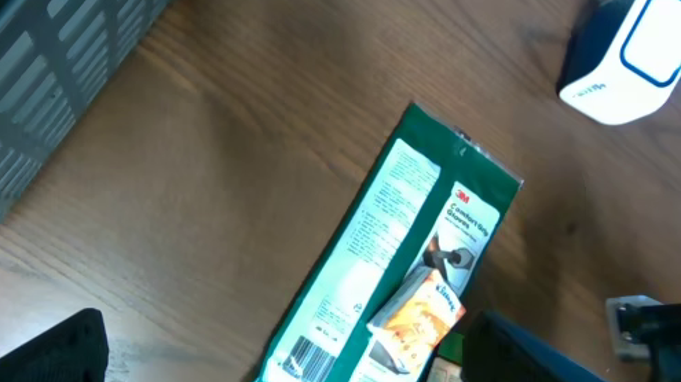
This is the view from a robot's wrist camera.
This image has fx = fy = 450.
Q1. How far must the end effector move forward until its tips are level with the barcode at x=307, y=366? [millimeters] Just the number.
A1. 185

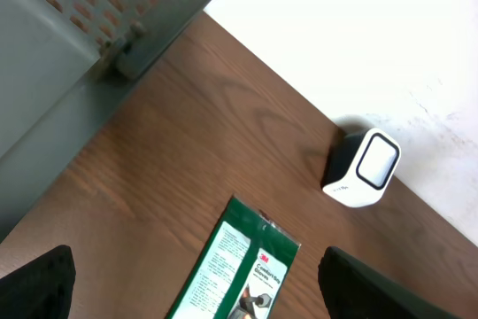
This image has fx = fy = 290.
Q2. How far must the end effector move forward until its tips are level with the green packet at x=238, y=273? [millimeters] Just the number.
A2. 222

